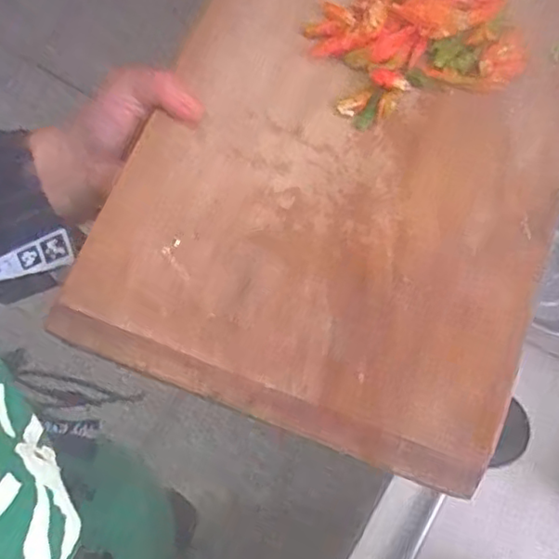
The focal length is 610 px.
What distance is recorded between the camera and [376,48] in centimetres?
36.4

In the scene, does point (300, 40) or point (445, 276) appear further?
point (300, 40)

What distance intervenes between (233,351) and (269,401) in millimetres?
32

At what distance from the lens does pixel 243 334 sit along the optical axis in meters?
0.325

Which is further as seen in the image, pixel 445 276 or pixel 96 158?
pixel 96 158

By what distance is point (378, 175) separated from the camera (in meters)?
0.353

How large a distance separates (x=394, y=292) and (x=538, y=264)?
0.079 metres

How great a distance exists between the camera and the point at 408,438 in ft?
1.000

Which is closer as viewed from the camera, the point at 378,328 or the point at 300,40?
the point at 378,328

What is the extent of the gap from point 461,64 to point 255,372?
0.718 feet

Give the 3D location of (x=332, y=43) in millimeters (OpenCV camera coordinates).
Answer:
(33, -146, 378)

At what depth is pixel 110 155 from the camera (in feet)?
1.273

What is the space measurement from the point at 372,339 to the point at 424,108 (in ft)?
0.484

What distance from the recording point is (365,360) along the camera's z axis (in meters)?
0.314

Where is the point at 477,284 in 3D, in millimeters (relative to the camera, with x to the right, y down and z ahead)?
(108, 3, 326)

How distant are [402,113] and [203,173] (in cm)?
12.4

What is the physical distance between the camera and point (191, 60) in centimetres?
38.4

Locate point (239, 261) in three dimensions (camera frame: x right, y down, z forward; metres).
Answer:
(-0.022, -0.010, 0.341)

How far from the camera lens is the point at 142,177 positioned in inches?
14.16

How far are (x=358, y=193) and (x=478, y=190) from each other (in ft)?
0.224

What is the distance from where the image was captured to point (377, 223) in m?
0.343
